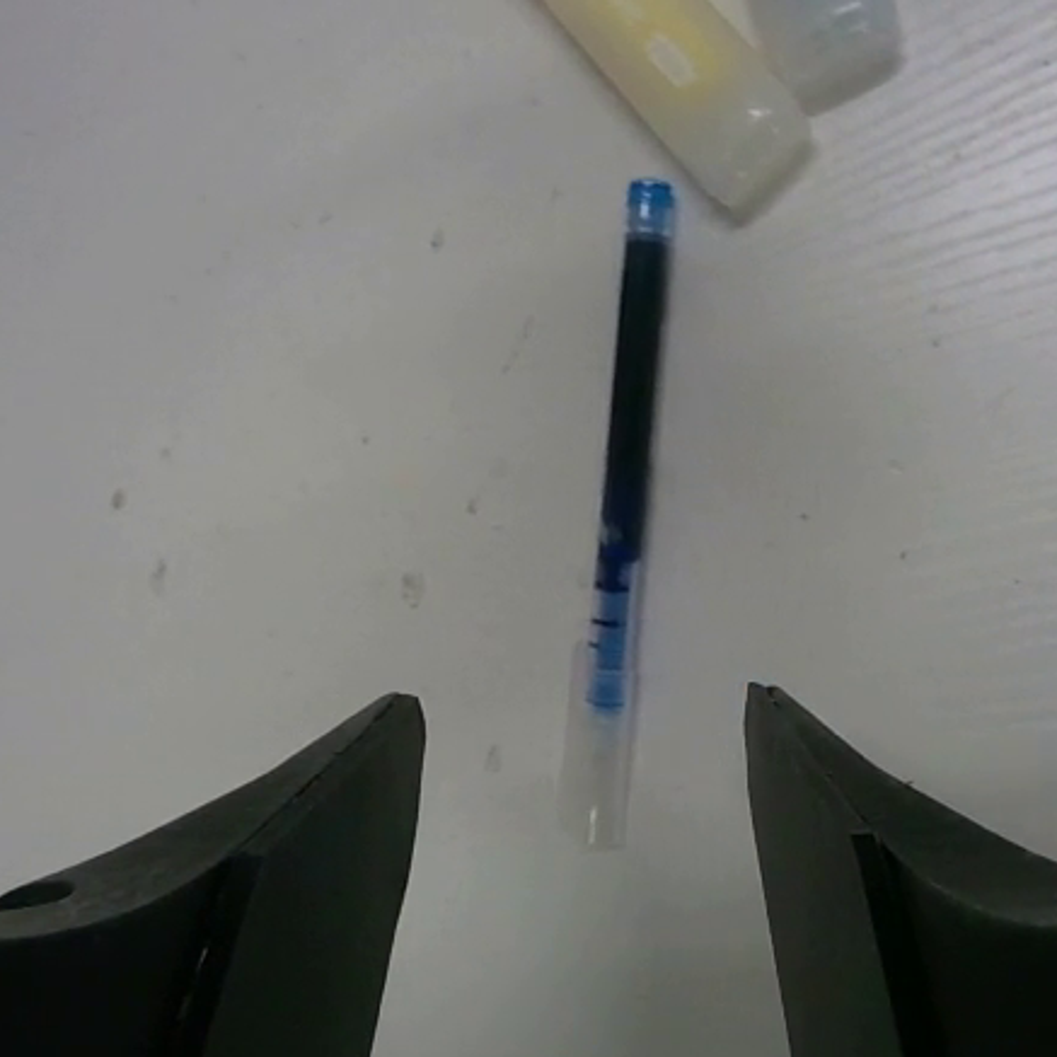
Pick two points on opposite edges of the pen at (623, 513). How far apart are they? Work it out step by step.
Physical span ≈ 14.5 cm
Opposite edges: (589, 844), (657, 183)
Span in the image = √((657 - 589)² + (844 - 183)²) = 664 px
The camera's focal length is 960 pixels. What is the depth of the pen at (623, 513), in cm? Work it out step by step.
Distance from the camera = focal length · physical span / span in the image = 960 · 14.5 / 664 = 21.0 cm
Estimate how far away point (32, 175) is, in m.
0.284
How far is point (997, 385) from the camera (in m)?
0.175
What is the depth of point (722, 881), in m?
0.206
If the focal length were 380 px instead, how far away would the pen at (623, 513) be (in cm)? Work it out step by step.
Distance from the camera = focal length · physical span / span in the image = 380 · 14.5 / 664 = 8.3 cm
